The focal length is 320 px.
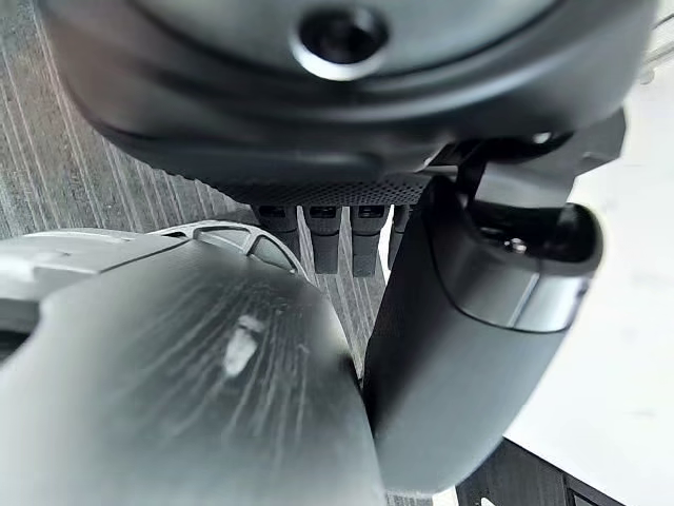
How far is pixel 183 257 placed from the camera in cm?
10.6

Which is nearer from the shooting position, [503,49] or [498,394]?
[503,49]

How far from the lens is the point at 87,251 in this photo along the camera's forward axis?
2.71 inches

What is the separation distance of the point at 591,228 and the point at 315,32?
0.063 metres

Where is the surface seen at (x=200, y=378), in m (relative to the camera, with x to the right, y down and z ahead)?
(-0.034, 0.025, 0.071)

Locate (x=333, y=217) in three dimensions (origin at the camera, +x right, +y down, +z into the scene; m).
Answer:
(-0.009, -0.021, 0.141)

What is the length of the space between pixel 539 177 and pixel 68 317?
4.04 inches

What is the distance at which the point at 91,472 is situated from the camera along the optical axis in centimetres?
5.0

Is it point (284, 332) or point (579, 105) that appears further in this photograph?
point (284, 332)

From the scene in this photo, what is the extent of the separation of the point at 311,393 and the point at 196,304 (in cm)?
4.1

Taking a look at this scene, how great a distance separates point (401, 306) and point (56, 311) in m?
0.078

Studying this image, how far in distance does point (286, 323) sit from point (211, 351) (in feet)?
0.086

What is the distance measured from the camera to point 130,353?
0.069 meters

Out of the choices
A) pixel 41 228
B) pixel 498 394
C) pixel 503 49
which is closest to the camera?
pixel 503 49

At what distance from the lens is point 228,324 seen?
0.289ft

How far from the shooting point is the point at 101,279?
82 millimetres

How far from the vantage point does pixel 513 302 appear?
0.201 feet

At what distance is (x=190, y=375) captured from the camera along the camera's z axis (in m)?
0.070

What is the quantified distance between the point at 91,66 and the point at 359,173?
0.046 meters

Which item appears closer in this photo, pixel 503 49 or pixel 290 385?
pixel 503 49

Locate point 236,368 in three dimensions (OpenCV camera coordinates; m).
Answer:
(-0.028, 0.025, 0.077)

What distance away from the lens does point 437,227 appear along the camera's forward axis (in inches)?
2.57

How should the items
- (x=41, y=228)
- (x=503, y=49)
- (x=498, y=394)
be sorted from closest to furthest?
(x=503, y=49)
(x=498, y=394)
(x=41, y=228)
